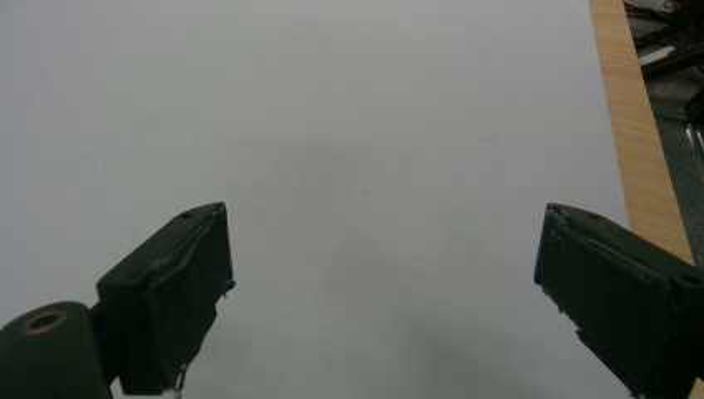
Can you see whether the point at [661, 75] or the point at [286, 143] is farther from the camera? point at [661, 75]
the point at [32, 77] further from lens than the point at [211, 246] yes
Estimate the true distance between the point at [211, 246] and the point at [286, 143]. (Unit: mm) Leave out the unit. 105
